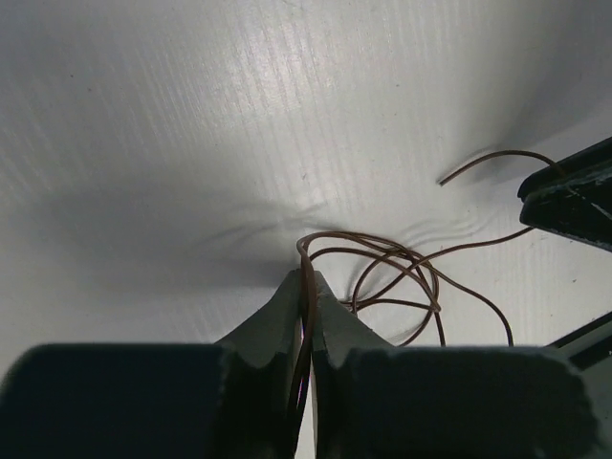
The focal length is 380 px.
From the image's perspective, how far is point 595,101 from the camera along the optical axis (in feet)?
0.53

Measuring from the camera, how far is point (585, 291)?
0.715 feet

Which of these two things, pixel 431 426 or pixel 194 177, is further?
pixel 194 177

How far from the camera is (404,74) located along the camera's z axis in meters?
0.13

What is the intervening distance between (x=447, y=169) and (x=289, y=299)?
90 mm

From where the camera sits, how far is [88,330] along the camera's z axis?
0.438 ft

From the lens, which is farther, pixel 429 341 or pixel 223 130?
pixel 429 341

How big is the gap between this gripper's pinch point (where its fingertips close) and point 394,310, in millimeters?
53

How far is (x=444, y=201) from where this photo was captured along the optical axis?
0.16 meters

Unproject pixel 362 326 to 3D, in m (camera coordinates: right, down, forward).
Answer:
(0.014, 0.021, 0.088)

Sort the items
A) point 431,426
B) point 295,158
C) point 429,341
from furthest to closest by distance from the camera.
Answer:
point 429,341 → point 295,158 → point 431,426

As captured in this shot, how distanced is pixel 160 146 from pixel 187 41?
0.03 metres

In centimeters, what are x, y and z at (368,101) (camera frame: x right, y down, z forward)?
(2.2, -4.9, 13.0)

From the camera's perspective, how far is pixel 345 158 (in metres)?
0.14

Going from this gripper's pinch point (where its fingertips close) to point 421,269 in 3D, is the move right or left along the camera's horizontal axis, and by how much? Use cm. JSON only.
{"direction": "right", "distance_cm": 5.5}

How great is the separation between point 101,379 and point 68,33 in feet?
0.34

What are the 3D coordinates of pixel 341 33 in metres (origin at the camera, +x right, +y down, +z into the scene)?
(0.012, -0.066, 0.119)

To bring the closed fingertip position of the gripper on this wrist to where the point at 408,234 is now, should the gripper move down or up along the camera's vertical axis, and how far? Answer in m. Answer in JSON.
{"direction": "up", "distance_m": 0.019}

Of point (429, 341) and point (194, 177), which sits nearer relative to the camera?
point (194, 177)

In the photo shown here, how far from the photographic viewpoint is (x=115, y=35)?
101 mm

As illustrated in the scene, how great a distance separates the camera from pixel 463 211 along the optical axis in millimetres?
164

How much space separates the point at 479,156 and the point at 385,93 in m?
0.05

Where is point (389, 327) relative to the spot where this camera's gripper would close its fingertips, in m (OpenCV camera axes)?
(0.042, 0.025, 0.030)

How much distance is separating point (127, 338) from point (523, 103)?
18.2cm

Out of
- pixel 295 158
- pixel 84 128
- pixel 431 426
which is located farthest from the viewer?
pixel 295 158

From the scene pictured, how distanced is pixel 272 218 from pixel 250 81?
47mm

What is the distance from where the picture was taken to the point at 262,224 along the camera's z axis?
13.7 cm
